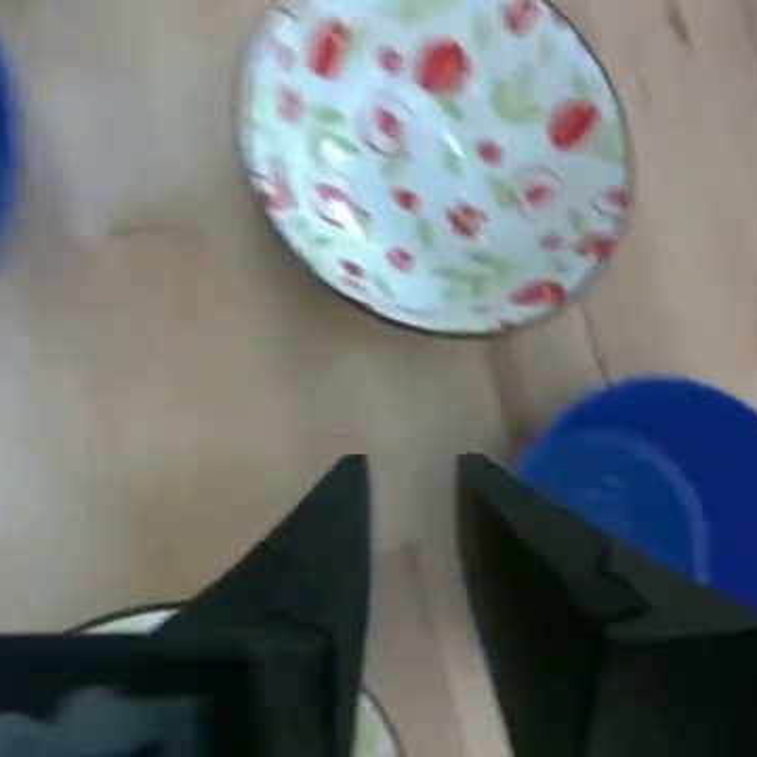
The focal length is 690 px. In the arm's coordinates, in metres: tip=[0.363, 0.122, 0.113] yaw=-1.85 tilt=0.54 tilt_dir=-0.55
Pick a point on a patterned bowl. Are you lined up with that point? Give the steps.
Patterned bowl: pixel (434, 133)
Going straight down, the gripper lands at: (334, 492)
Error right in the picture ≈ 0.032 m
Error up in the picture ≈ 0.127 m
Picture right, in the arm's axes = (cos(yaw), sin(yaw)) = (cos(-1.85), sin(-1.85)) = (-0.276, -0.961)
Picture up, in the arm's axes = (-sin(yaw), cos(yaw)) = (0.961, -0.276)
Move = error right × picture right + error up × picture up = 0.032 × (-0.276, -0.961) + 0.127 × (0.961, -0.276) = (0.113, -0.066) m
Goal = tip + move = (0.363, 0.122) + (0.113, -0.066) = (0.476, 0.056) m
Length of the move = √(0.113² + (-0.066)²) = 0.131 m
Lined up (within 0.02 m)? 0.131 ≥ 0.02, so no
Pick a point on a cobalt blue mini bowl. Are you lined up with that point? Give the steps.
Cobalt blue mini bowl: pixel (663, 459)
Going straight down, the gripper lands at: (334, 492)
Error right in the picture ≈ 0.121 m
Error up in the picture ≈ 0.013 m
Picture right, in the arm's axes = (cos(yaw), sin(yaw)) = (cos(-1.85), sin(-1.85)) = (-0.276, -0.961)
Picture up, in the arm's axes = (-sin(yaw), cos(yaw)) = (0.961, -0.276)
Move = error right × picture right + error up × picture up = 0.121 × (-0.276, -0.961) + 0.013 × (0.961, -0.276) = (-0.021, -0.120) m
Goal = tip + move = (0.363, 0.122) + (-0.021, -0.120) = (0.342, 0.002) m
Length of the move = √((-0.021)² + (-0.120)²) = 0.122 m
Lined up (within 0.02 m)? 0.122 ≥ 0.02, so no
